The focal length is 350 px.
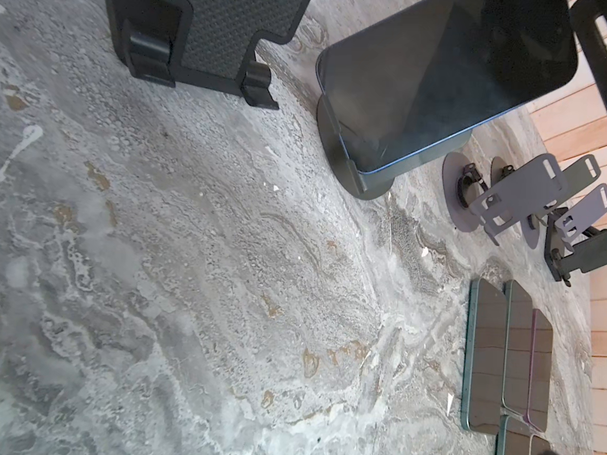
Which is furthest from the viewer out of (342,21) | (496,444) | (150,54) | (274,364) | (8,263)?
(496,444)

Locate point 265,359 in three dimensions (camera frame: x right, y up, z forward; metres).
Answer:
(-0.020, -0.068, 0.192)

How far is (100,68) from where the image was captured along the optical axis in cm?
17.7

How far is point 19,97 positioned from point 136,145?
3.9 centimetres

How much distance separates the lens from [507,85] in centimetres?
19.1

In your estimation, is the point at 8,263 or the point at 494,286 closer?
the point at 8,263

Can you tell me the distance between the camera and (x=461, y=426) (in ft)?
0.954

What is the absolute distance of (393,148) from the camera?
0.686 feet

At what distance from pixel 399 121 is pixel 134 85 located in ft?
0.437

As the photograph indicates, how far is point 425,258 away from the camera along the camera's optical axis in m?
0.301

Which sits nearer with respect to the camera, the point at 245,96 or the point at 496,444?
the point at 245,96

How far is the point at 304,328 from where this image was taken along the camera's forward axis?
210 mm

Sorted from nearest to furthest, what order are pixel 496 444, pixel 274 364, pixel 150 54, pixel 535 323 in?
pixel 150 54
pixel 274 364
pixel 496 444
pixel 535 323

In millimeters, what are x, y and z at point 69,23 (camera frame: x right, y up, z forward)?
(-94, 77, 173)

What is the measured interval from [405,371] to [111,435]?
193 millimetres

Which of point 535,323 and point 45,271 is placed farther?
point 535,323

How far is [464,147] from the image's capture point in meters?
0.379

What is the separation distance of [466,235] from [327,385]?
23.0 cm

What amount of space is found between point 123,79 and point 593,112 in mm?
682

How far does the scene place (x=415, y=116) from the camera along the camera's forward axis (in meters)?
0.205

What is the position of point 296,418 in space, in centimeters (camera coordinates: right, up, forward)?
(-0.4, -10.3, 19.5)

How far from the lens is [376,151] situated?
211 millimetres
